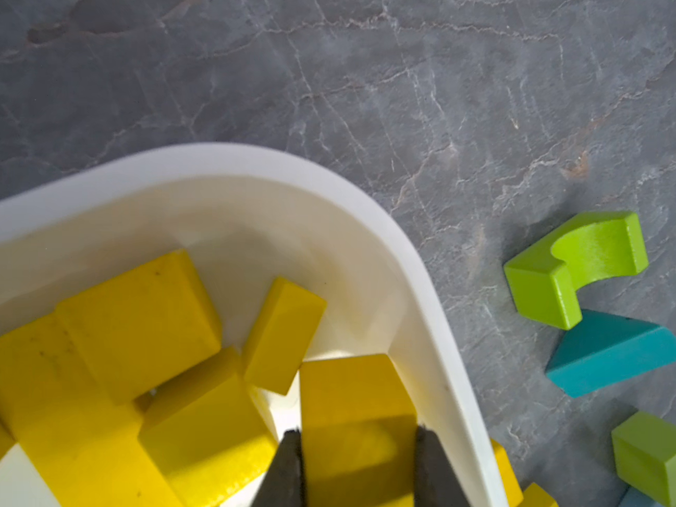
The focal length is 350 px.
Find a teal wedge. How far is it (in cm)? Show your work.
Position in the image: (614, 351)
Endpoints: (598, 312), (623, 380)
Size in the image = √((623 − 598)² + (380 − 312)²) = 72 px
Real size ≈ 3.5 cm
Depth = focal length × real size ÷ size in the image = 350 × 3.5 ÷ 72 = 17.0 cm
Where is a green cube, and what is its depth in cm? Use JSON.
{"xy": [658, 457], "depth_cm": 19.1}
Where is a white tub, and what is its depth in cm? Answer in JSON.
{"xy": [387, 230], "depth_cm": 8.4}
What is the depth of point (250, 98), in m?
0.13
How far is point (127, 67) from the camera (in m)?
0.12
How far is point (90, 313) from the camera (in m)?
0.09
